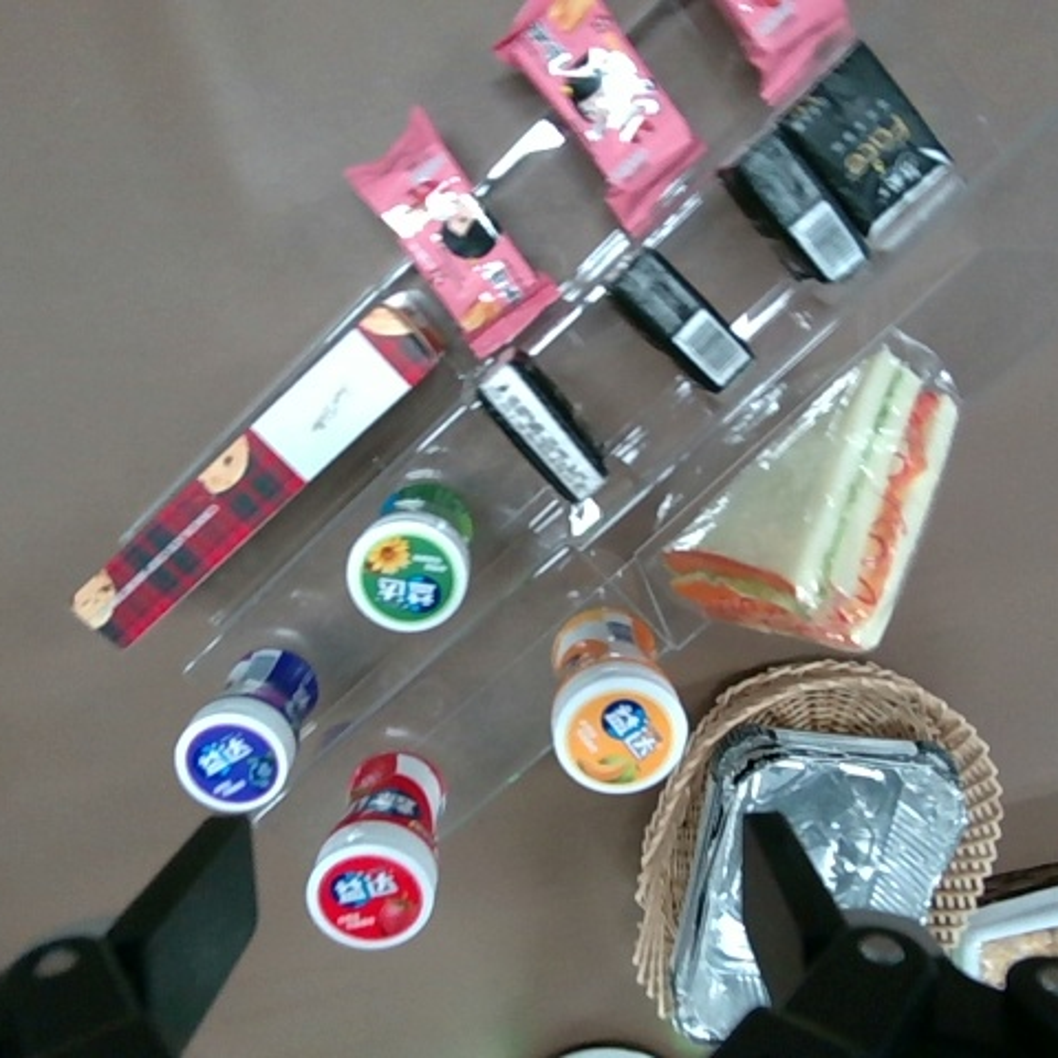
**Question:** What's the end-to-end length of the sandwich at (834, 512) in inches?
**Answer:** 5.5 inches

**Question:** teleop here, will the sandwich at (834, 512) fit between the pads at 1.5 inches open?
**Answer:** nope

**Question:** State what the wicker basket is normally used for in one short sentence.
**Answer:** It is normally used for holding or carrying items.

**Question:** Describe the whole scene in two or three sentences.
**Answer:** Packaged snacks and small bottles with white caps are arranged on and around clear plastic trays on a brownish surface. A wrapped sandwich lies to the right, above a wicker basket holding foil containers. Dark gripper fingers reach in from the bottom of the view.

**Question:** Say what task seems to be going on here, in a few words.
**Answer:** Picking or arranging packaged snacks

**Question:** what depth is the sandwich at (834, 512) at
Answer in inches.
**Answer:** 12.8 inches

